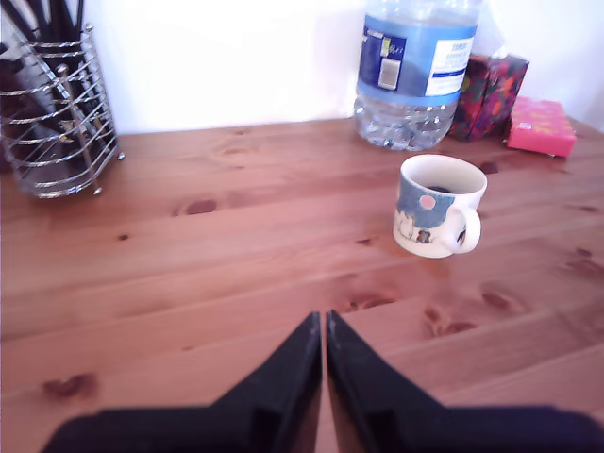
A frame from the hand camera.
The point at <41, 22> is 0.177 m above the table.
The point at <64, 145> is 0.055 m above the table.
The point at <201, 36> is 0.134 m above the table.
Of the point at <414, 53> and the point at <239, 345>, the point at <239, 345> is lower.
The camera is 0.280 m above the table.
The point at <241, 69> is 0.087 m above the table.
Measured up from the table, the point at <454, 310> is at 0.000 m.
